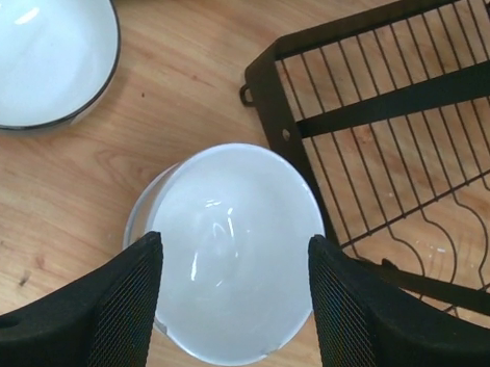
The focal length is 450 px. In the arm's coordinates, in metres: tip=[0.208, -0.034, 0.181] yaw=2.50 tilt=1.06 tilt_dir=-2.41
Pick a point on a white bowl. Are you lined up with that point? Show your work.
White bowl: at (234, 230)
Where the gripper would land if lowered straight down: (152, 248)
Error right in the picture ≈ 0.049 m
Error up in the picture ≈ 0.013 m
Picture right, in the arm's axes = (cos(yaw), sin(yaw)) = (cos(2.50), sin(2.50)) = (-0.801, 0.598)
Picture up, in the arm's axes = (-sin(yaw), cos(yaw)) = (-0.598, -0.801)
Move = error right · picture right + error up · picture up = 0.049 · (-0.801, 0.598) + 0.013 · (-0.598, -0.801) = (-0.047, 0.019) m
New position = tip + move = (0.208, -0.034) + (-0.047, 0.019) = (0.161, -0.015) m
Length of the move = √((-0.047)² + 0.019²) = 0.051 m
Lined up (within 0.02 m)? 0.051 ≥ 0.02, so no
